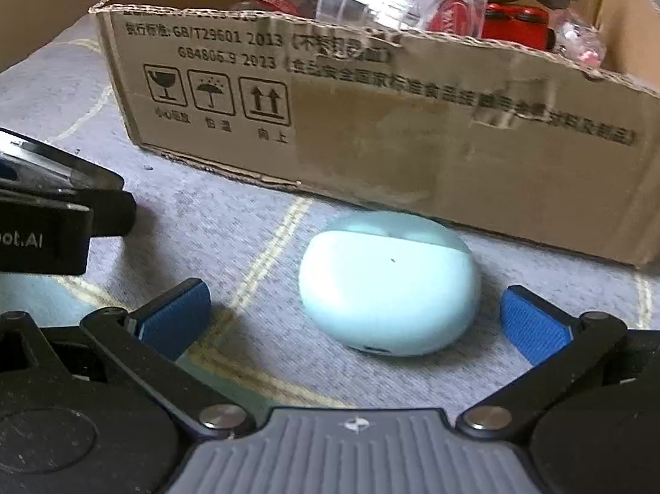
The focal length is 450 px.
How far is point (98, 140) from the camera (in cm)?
20.9
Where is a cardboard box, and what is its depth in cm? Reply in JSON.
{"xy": [433, 155], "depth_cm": 15.1}
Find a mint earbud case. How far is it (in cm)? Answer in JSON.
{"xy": [390, 281], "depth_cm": 13.3}
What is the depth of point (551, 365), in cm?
6.8
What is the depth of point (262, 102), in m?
0.159
